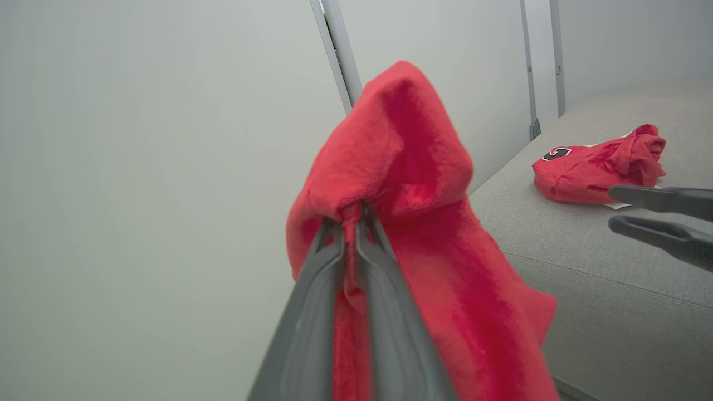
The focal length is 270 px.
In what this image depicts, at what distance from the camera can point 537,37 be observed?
124.8 centimetres

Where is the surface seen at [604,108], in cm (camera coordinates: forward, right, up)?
(76.5, 73.1, 24.4)

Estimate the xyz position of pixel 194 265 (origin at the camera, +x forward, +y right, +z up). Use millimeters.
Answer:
(514, -310, -142)

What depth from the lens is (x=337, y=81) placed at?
673 mm

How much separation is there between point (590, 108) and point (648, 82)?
520 millimetres

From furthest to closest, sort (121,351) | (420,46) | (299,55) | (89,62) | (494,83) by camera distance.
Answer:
(494,83) → (420,46) → (299,55) → (121,351) → (89,62)

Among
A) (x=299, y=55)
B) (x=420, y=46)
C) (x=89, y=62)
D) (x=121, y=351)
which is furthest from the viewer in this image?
(x=420, y=46)

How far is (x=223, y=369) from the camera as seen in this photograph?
22.26 inches

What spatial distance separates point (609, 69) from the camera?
110.4 centimetres

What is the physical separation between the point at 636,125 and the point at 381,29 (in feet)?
2.22

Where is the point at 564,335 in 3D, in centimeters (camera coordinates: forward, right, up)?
(38.9, 31.2, -21.5)

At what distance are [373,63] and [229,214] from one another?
0.53 m

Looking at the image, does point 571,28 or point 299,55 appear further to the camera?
point 571,28

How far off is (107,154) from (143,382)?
16.42 inches

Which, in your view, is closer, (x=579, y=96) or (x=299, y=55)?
(x=299, y=55)

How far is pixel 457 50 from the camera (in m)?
0.95

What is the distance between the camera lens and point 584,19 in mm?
1095

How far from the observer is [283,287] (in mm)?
635

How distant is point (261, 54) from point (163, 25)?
171 millimetres

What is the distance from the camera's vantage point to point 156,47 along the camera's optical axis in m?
0.44

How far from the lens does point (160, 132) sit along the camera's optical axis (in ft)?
1.51

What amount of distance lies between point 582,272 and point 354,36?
68.2 centimetres

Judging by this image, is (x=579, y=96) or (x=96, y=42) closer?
(x=96, y=42)
